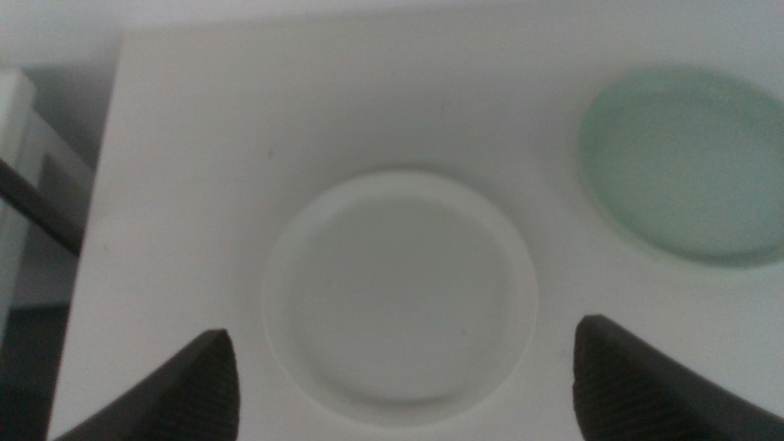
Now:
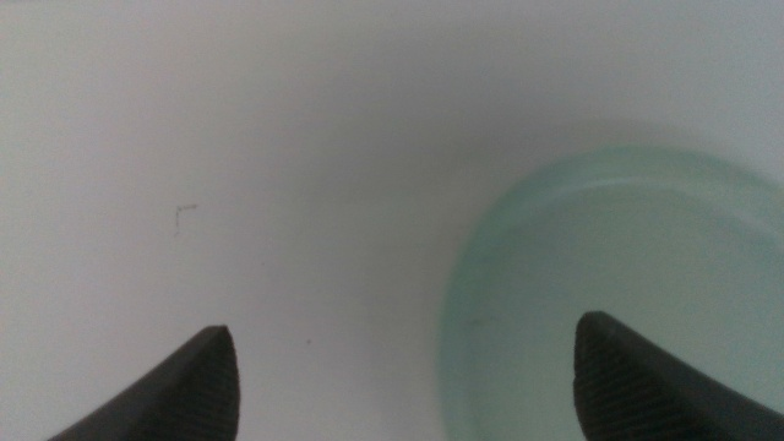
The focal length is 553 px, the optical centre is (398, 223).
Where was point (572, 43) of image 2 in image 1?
[644, 28]
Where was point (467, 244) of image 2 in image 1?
[595, 115]
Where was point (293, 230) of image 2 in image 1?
[509, 110]
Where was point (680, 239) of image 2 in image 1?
[706, 113]
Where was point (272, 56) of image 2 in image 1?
[489, 39]
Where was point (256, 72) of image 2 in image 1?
[482, 46]
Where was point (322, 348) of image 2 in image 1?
[529, 155]
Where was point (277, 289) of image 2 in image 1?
[504, 132]
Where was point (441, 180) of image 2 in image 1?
[579, 89]
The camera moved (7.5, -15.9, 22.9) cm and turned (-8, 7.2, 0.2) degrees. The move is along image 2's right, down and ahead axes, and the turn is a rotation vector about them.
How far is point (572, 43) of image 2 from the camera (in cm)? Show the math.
Match in image 1: (644, 28)
Lens distortion: small
Without the rotation = (644, 28) rotated by (8, -7.2, -0.2) degrees = (576, -53)
Disparity in y = -53 - 43 = -96 px
Pixels from centre = -53 - 223 = -276 px
Depth = (focal length * move down - pixels from centre * move ahead) / disparity = (553 * (-15.9) - (-276) * 22.9) / (-96) = (-8792.7 - (-6320.4)) / (-96) = -2472.3 / (-96) = 25.8 cm
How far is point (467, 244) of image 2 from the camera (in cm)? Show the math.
Match in image 1: (595, 115)
Lens distortion: small
Without the rotation = (595, 115) rotated by (8, -7.2, -0.2) degrees = (525, 37)
Disparity in y = 37 - 244 = -207 px
Pixels from centre = 37 - 223 = -186 px
Depth = (focal length * move down - pixels from centre * move ahead) / disparity = (553 * (-15.9) - (-186) * 22.9) / (-207) = (-8792.7 - (-4259.4)) / (-207) = -4533.3 / (-207) = 21.9 cm
